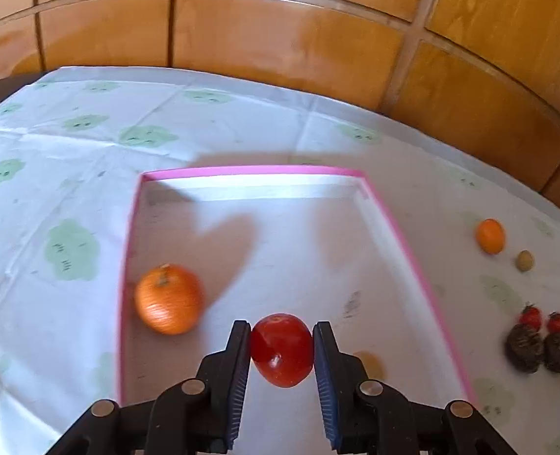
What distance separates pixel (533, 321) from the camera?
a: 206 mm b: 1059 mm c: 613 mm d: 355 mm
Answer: a
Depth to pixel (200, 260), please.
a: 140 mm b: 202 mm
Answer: b
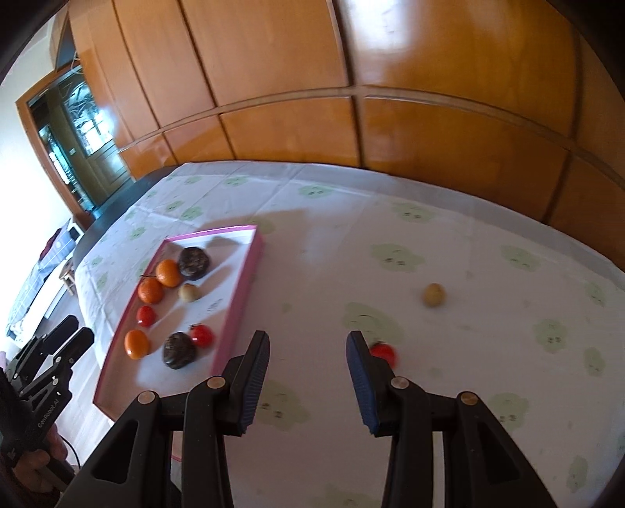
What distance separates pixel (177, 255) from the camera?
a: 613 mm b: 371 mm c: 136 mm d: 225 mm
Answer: b
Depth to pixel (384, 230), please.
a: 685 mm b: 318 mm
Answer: b
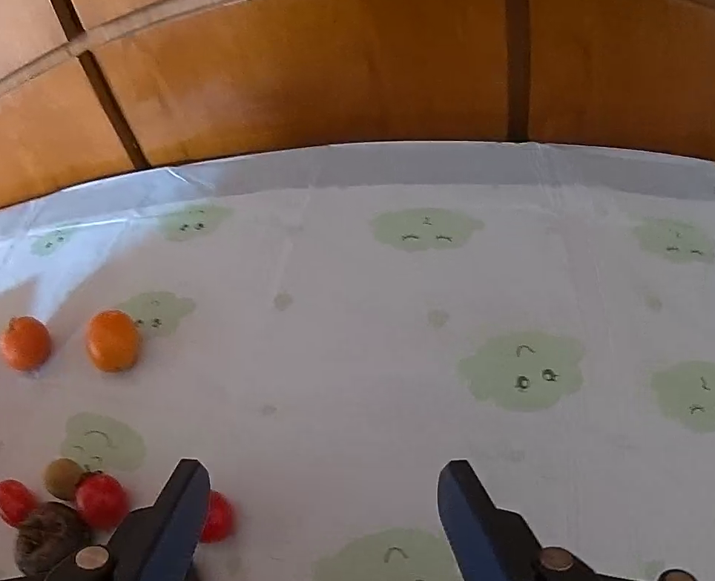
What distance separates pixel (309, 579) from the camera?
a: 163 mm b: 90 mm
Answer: a
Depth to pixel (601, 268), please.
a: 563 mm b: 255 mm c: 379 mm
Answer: b
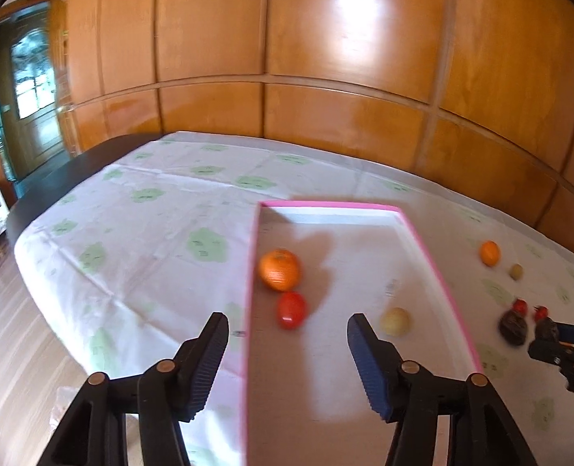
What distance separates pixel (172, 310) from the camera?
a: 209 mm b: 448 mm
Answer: a
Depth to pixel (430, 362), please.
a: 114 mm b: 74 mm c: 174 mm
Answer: c
